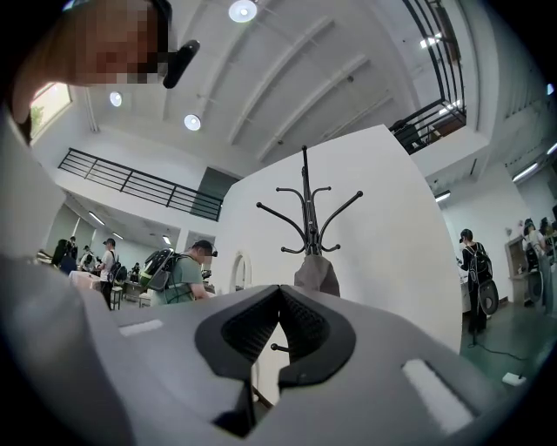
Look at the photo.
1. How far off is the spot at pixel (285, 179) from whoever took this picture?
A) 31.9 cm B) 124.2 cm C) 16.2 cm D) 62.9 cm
B)
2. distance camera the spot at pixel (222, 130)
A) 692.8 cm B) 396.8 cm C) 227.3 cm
B)
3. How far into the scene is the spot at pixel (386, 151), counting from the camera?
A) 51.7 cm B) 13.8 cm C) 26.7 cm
A)
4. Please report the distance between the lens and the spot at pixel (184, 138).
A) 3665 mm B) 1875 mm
A)
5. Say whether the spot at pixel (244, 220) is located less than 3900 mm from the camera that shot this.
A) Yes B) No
A)
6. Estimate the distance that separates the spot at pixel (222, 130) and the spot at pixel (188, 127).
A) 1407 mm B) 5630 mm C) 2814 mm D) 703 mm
A)
